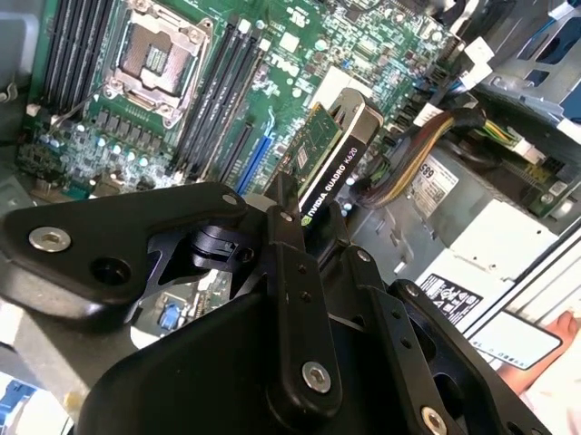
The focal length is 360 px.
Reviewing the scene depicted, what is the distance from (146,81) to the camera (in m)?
0.318

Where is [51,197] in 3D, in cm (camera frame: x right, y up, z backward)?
(-23.2, 1.9, -34.7)

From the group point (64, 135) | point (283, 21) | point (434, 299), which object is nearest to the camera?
point (434, 299)

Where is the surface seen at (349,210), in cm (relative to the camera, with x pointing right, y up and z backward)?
(6.6, 0.7, -39.0)

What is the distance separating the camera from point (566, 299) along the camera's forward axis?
49.9 cm

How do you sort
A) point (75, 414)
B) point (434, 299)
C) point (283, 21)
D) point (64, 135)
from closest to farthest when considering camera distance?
1. point (75, 414)
2. point (434, 299)
3. point (283, 21)
4. point (64, 135)

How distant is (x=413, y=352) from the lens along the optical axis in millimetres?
80

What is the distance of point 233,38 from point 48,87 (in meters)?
0.173

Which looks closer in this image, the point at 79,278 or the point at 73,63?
the point at 79,278

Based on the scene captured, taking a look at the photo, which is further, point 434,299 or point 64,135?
point 64,135

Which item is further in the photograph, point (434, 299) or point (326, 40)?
point (326, 40)

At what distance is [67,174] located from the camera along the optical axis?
1.183 ft

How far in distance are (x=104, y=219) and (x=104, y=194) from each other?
1.030ft

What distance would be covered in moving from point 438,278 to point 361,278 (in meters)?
0.169

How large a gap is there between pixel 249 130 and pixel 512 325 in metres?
0.455

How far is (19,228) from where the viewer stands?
63 millimetres

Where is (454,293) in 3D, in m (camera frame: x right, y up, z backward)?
(0.120, -0.056, -0.261)

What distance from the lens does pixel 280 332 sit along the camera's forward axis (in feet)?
0.227

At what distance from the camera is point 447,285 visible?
25.8cm

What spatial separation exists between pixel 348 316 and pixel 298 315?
0.098ft

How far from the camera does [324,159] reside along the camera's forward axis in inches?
5.26

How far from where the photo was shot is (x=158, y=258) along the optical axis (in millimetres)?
91

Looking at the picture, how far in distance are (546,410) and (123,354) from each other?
3.301 ft
